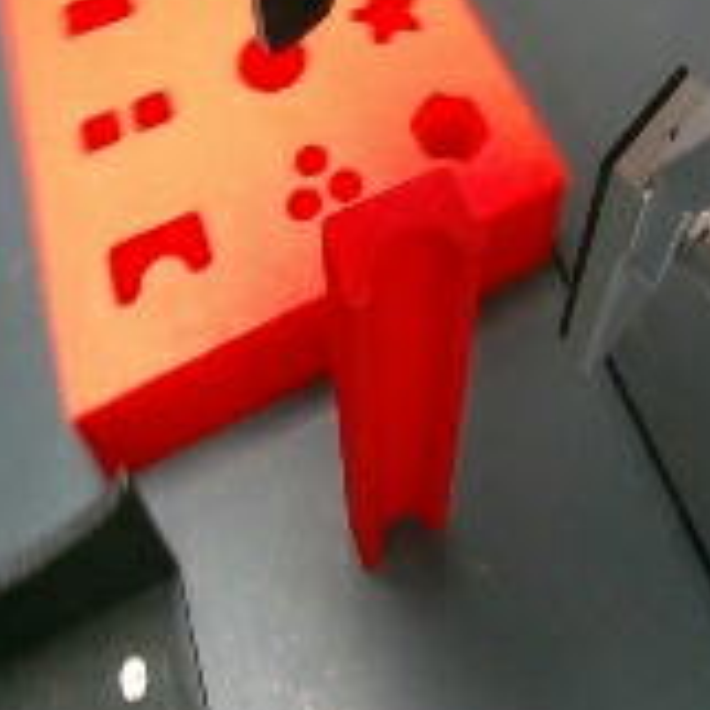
Work out how far the bar at [403, 359] is from the camera's viewpoint. (in centimeters) Return JSON.
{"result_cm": 21.7}
The board at [174, 138]: less than 10 cm from camera? Return JSON.
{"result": false}
For this image, determine the depth of the surface at [200, 262]. (in centimeters) Return JSON.
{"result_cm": 29.9}
Which one is farther, camera-wise: the surface at [275, 103] or the surface at [690, 694]? Return JSON.
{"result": "surface at [275, 103]"}
Quick one: depth of the surface at [452, 50] (centimeters)? Return JSON.
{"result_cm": 34.4}
